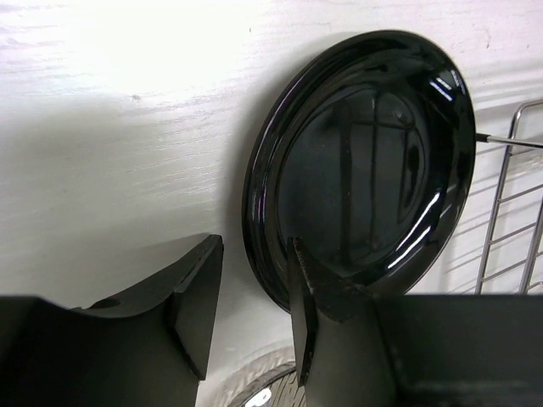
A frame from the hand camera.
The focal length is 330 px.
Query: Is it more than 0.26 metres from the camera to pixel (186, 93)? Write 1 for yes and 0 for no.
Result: 0
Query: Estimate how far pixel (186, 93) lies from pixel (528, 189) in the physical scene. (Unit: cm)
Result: About 29 centimetres, straight-line.
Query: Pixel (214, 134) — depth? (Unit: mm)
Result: 137 millimetres.
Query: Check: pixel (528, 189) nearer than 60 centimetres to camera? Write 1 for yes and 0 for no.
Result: 1
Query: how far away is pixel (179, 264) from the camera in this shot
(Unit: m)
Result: Looks like 0.11 metres.
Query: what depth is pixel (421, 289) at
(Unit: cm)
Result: That's 25 centimetres.
